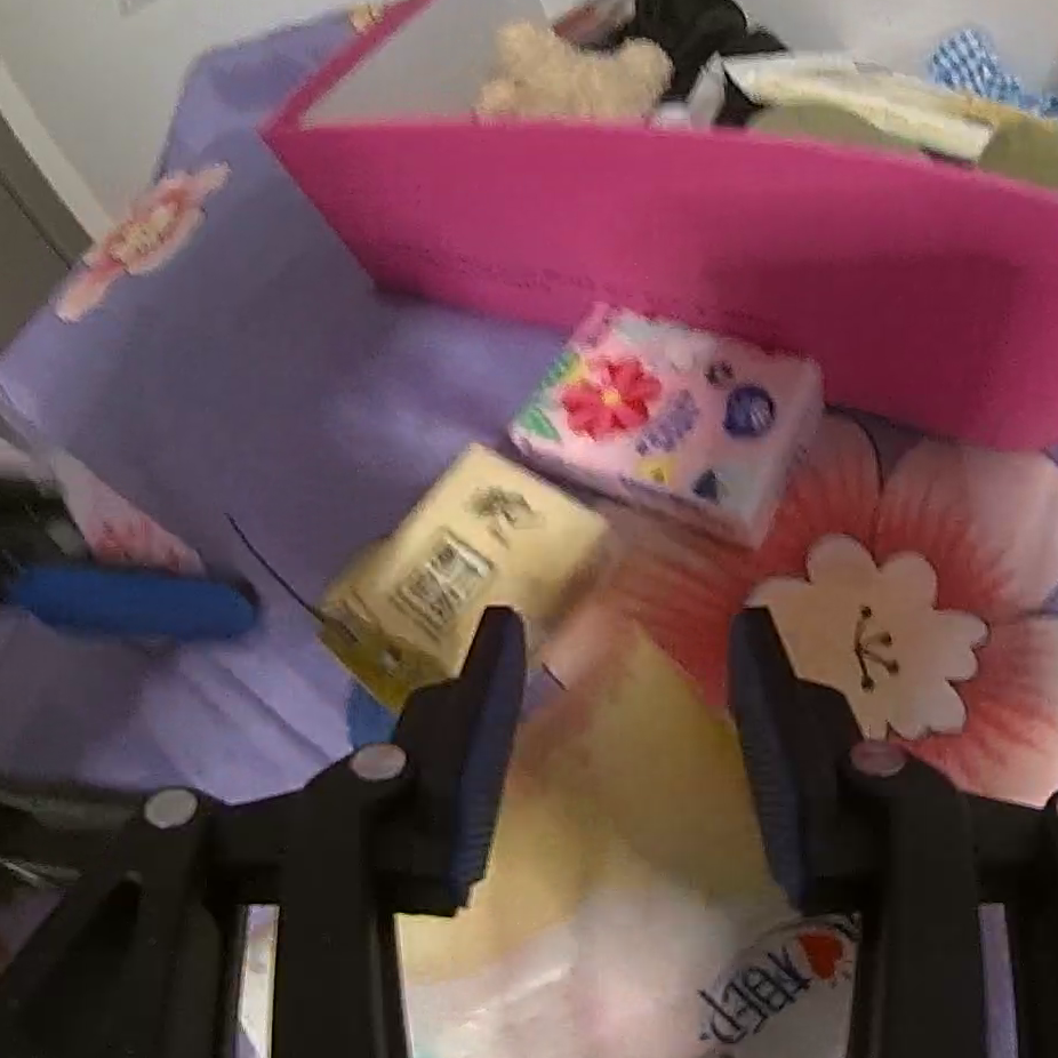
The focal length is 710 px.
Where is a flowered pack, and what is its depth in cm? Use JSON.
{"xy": [668, 423], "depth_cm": 18.5}
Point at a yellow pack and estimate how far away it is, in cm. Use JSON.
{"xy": [456, 571], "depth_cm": 17.7}
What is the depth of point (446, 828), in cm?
7.0
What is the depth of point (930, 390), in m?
0.174
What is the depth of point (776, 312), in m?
0.179
